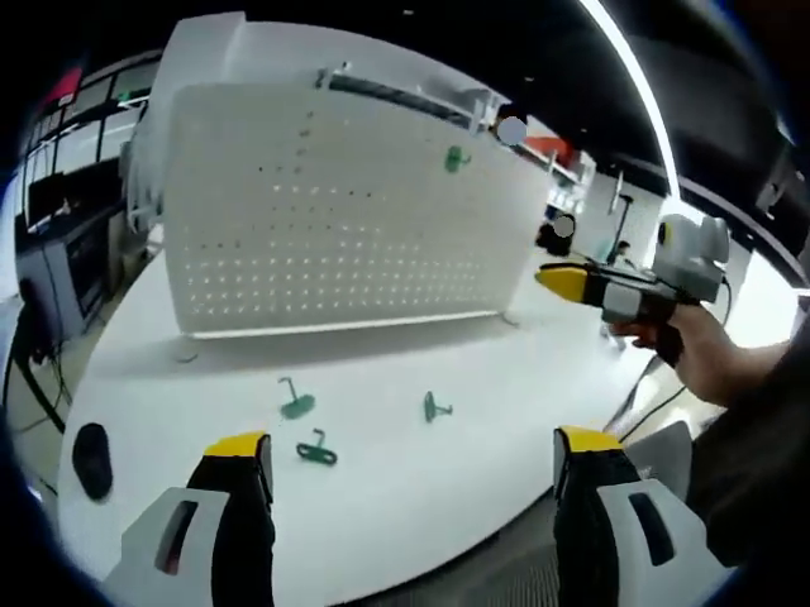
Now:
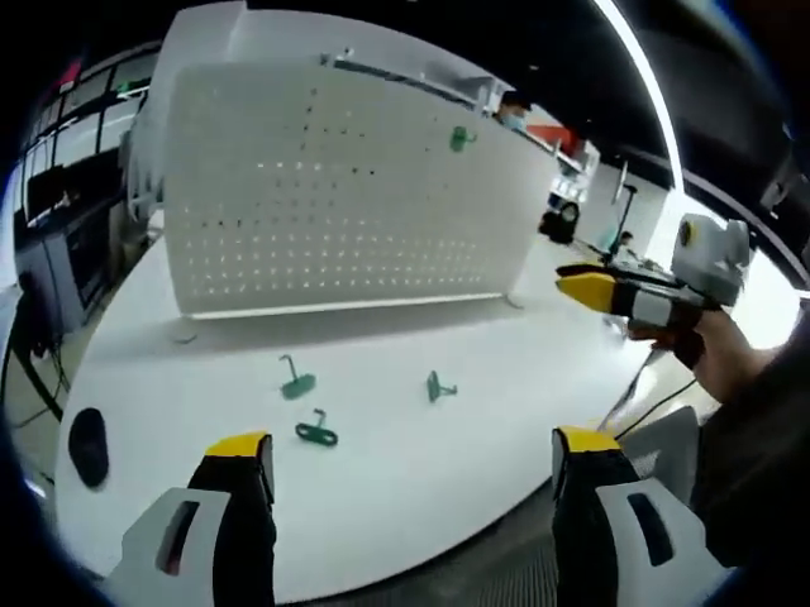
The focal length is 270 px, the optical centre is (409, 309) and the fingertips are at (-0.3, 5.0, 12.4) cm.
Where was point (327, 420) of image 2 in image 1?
[326, 439]
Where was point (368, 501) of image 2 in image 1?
[367, 516]
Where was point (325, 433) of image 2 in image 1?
[325, 452]
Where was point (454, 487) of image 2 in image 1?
[452, 502]
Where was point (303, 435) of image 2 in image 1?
[303, 454]
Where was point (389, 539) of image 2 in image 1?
[387, 551]
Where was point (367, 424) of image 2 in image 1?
[366, 443]
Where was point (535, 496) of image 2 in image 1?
[534, 506]
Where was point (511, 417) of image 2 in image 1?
[508, 433]
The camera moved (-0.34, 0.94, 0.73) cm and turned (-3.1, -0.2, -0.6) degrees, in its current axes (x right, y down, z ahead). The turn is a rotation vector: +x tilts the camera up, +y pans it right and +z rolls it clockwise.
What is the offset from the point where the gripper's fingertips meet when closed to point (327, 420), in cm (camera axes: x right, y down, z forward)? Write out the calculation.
Match in image 1: (326, 439)
Lens distortion: too large to triangulate
Depth ≈ 26.7 cm
Right of the camera ≈ -8.9 cm
Down from the camera ≈ 12.1 cm
Offset = (right, down, depth) - fingertips = (-8.9, 12.1, 26.7) - (-0.3, 5.0, 12.4) = (-8.6, 7.1, 14.3) cm
If I closed now, would that point be between the fingertips? no
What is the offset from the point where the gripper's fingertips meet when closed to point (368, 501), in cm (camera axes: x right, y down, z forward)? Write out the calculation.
Match in image 1: (367, 516)
Lens distortion: too large to triangulate
Depth ≈ 20.0 cm
Right of the camera ≈ -3.7 cm
Down from the camera ≈ 17.7 cm
Offset = (right, down, depth) - fingertips = (-3.7, 17.7, 20.0) - (-0.3, 5.0, 12.4) = (-3.4, 12.7, 7.6) cm
If I closed now, would that point be between the fingertips? no
